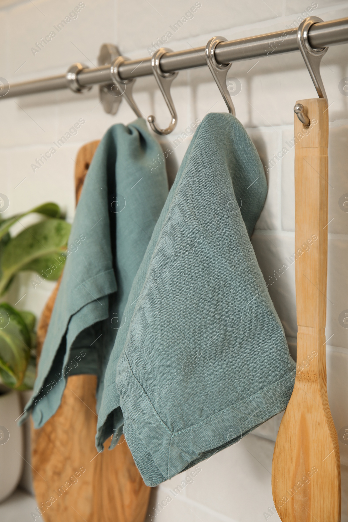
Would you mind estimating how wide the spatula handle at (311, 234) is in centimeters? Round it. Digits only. 2
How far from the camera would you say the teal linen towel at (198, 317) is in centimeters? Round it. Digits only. 43
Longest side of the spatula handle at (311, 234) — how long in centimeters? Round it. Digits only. 19
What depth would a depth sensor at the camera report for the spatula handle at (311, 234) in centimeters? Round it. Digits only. 42
